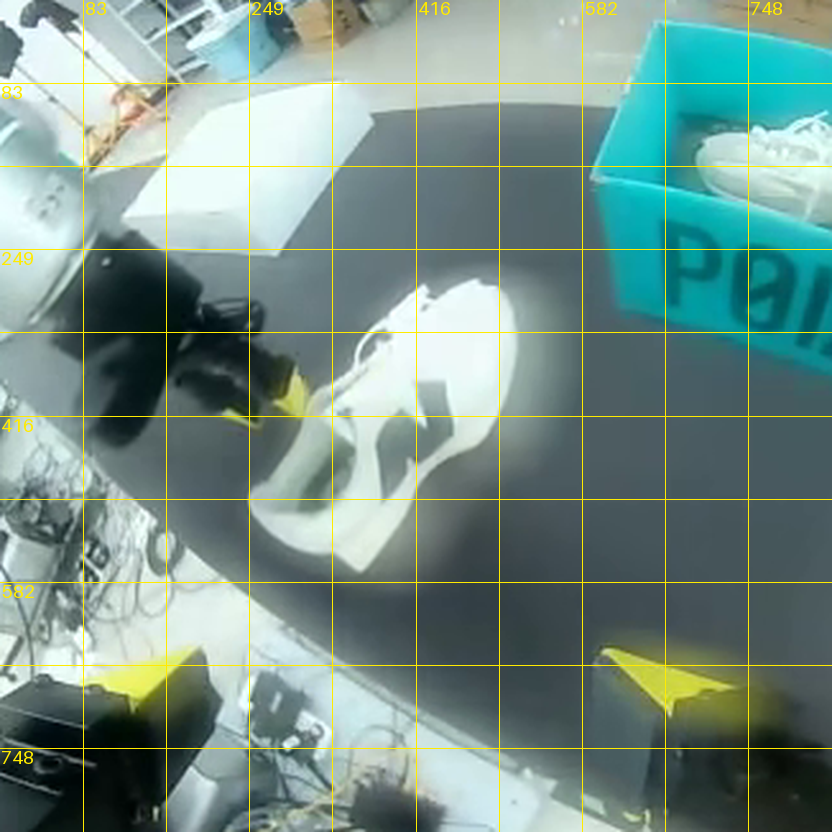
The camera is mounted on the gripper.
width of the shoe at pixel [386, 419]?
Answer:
4.4 inches
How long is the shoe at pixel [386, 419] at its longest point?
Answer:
11.4 inches
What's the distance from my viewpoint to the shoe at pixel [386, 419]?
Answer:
16.5 inches
